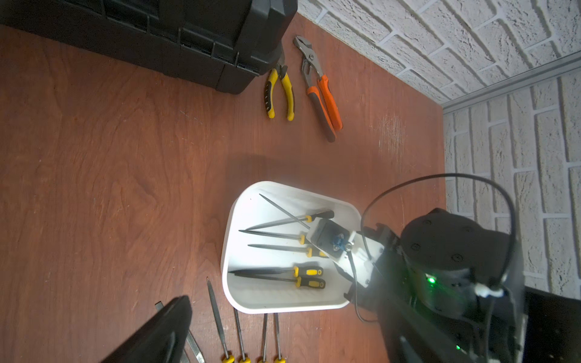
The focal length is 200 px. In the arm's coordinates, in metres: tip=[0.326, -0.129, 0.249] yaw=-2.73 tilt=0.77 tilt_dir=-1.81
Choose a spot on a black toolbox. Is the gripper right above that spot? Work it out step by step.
Black toolbox: pixel (212, 43)
Where the gripper would land: (203, 242)
Offset right in the picture: about -0.017 m, after correcting for the viewing angle (in raw pixels, the point is right of the landing spot)
Offset up in the picture: about 0.207 m
Picture right, in the arm's axes = (cos(yaw), sin(yaw)) = (cos(-2.73), sin(-2.73)) = (-0.916, -0.400)
Picture up, in the arm's axes = (-sin(yaw), cos(yaw)) = (0.400, -0.916)
Move = offset right * picture right + offset up * picture up = -0.017 * (-0.916, -0.400) + 0.207 * (0.400, -0.916) = (0.098, -0.183) m
New position = tip + move = (0.326, -0.129) + (0.098, -0.183) = (0.424, -0.312) m
Length of the move = sqrt(0.098^2 + (-0.183)^2) = 0.208 m
Lined up (within 0.02 m)? 0.208 >= 0.02, so no
